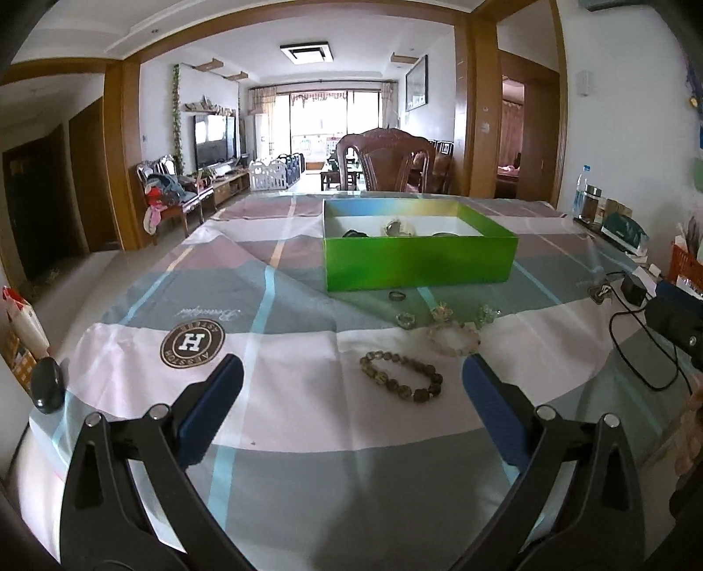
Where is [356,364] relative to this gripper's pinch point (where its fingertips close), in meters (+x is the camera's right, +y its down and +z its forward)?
(0.005, 0.044, 0.110)

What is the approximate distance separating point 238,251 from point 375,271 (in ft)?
0.862

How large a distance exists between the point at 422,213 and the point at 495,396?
1.546ft

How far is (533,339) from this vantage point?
0.257 m

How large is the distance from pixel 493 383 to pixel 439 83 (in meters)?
3.772

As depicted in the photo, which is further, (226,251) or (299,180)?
(299,180)

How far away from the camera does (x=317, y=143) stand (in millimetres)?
5313

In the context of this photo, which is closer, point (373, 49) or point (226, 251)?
point (226, 251)

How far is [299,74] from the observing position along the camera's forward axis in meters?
4.450

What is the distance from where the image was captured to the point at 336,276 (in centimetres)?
33.1

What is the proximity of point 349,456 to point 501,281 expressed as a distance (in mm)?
328

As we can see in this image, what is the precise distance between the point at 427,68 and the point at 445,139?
1395 mm

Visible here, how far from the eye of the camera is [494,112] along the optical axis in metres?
1.838

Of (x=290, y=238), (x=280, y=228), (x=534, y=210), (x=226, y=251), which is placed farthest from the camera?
(x=534, y=210)

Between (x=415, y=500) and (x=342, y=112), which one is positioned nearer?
(x=415, y=500)

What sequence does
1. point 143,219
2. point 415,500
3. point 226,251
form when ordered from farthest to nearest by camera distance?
point 143,219, point 226,251, point 415,500

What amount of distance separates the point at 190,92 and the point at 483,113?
4.034 meters

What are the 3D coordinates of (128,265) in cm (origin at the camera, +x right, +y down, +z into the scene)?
(-234.3, -13.8, 211.4)

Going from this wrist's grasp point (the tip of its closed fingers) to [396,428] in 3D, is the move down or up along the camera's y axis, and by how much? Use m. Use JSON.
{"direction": "down", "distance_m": 0.079}

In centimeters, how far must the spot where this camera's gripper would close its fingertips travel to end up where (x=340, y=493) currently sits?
10.6

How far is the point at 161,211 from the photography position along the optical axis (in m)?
2.393

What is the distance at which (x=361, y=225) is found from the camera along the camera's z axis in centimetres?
50.3

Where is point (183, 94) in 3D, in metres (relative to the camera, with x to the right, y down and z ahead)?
(-2.492, -2.738, 2.713)

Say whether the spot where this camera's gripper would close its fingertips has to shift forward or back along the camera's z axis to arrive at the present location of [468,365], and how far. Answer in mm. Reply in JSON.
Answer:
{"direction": "back", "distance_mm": 27}

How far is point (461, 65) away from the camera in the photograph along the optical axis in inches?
69.77

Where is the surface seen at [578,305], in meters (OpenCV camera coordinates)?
(0.352, 0.042, 0.308)

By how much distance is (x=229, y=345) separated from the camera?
0.255m
